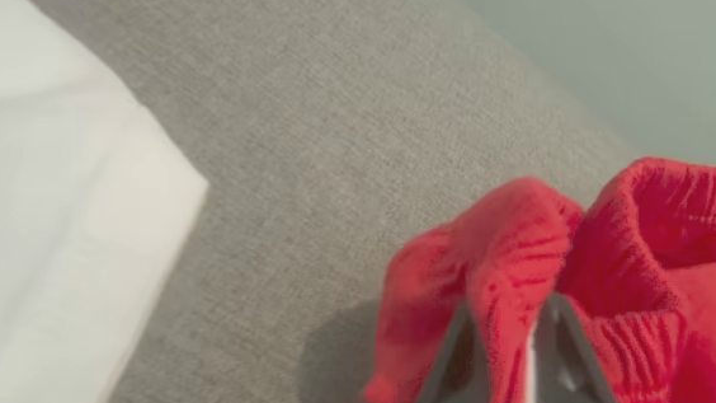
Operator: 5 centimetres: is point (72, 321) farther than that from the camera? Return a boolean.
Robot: true
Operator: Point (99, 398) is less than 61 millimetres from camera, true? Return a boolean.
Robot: false
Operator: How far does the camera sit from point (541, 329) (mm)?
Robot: 87 millimetres
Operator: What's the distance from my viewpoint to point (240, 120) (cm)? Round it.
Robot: 17 centimetres
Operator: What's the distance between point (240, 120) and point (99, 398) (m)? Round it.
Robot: 0.08 metres
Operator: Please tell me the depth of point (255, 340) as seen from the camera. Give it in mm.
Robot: 128 millimetres
